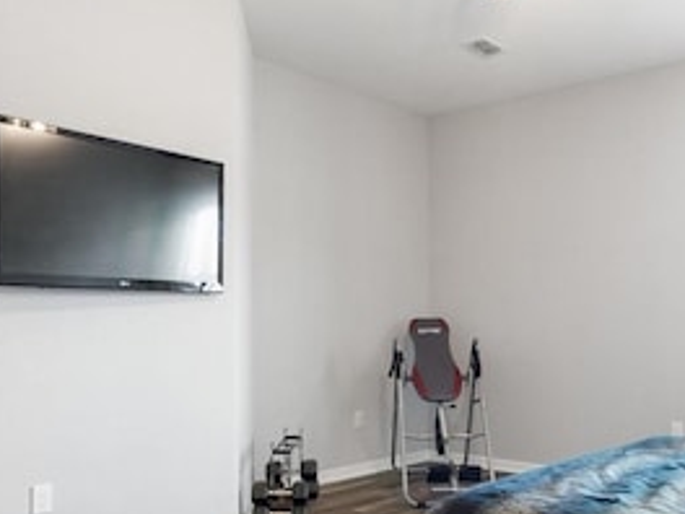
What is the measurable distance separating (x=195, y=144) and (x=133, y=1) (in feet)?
2.31

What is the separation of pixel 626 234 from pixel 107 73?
3381 millimetres

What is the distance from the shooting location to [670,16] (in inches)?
161

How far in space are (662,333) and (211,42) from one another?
10.9 ft

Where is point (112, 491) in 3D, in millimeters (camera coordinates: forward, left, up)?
(3558, 1033, -1100)

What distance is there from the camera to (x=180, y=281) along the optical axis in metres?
3.79

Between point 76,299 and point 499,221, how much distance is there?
3371 mm

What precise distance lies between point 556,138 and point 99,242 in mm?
3426

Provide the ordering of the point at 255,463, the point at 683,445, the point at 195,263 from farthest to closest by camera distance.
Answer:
the point at 255,463 > the point at 195,263 > the point at 683,445

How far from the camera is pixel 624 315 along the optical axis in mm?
4955

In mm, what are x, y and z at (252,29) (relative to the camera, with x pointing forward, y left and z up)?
(4757, 497, 1360)

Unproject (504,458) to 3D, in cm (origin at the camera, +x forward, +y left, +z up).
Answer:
(563, -130, -160)

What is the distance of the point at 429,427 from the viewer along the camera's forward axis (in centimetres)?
604

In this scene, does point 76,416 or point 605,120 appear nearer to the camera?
point 76,416

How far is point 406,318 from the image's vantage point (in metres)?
6.13

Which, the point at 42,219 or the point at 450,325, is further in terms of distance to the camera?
the point at 450,325

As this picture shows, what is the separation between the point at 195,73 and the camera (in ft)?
13.3

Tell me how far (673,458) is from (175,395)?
7.87 feet

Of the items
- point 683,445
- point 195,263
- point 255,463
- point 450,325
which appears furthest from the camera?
point 450,325

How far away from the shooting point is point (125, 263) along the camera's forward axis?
141 inches

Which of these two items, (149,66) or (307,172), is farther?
(307,172)

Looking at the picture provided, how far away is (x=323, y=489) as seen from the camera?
17.0ft

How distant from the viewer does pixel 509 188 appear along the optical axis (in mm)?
5755
